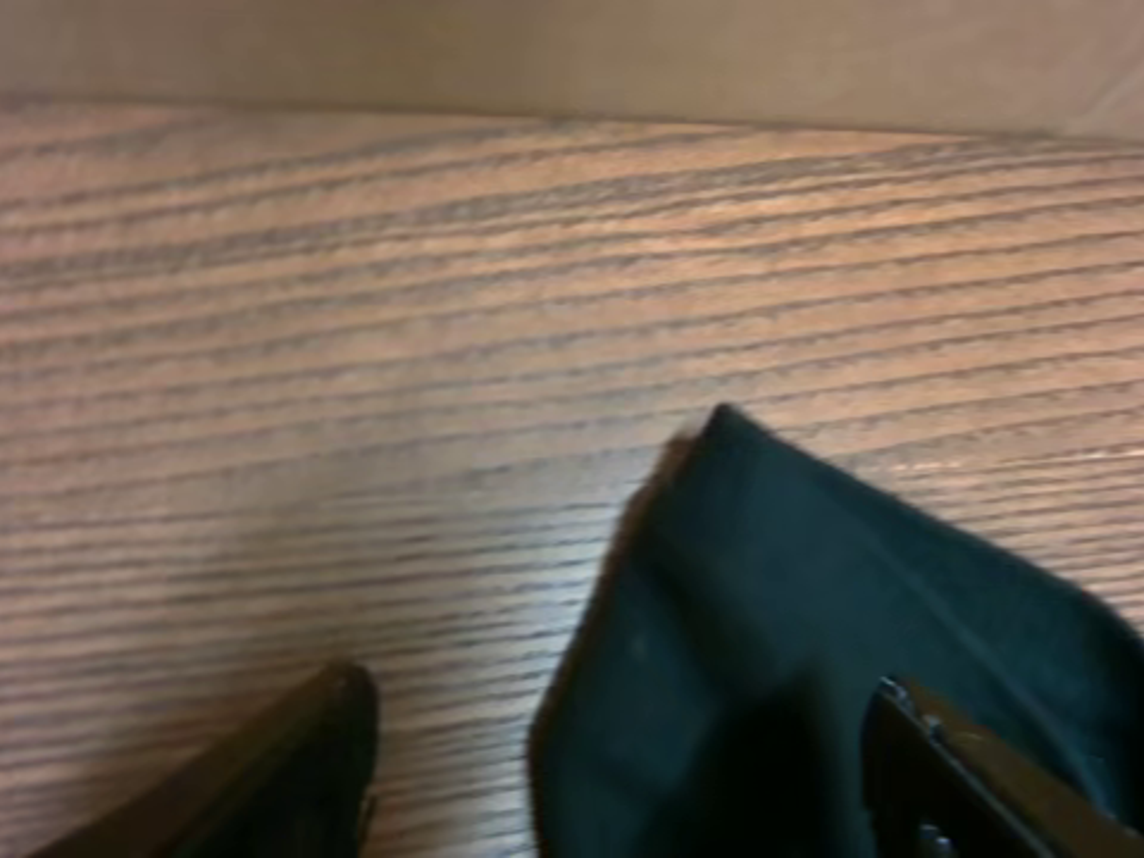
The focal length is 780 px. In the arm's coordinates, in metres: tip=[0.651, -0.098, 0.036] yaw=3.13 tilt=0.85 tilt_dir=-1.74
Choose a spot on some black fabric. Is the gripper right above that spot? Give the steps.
Black fabric: pixel (792, 587)
Spot straight below the gripper: (583, 714)
Error right in the picture ≈ 0.037 m
Error up in the picture ≈ 0.022 m
Picture right, in the arm's axes = (cos(yaw), sin(yaw)) = (cos(3.13), sin(3.13)) = (-1.000, 0.012)
Picture up, in the arm's axes = (-sin(yaw), cos(yaw)) = (-0.012, -1.000)
Move = error right · picture right + error up · picture up = 0.037 · (-1.000, 0.012) + 0.022 · (-0.012, -1.000) = (-0.037, -0.022) m
New position = tip + move = (0.651, -0.098) + (-0.037, -0.022) = (0.614, -0.120) m
Distance to move = √((-0.037)² + (-0.022)²) = 0.043 m
Lined up (within 0.02 m)? 0.043 ≥ 0.02, so no
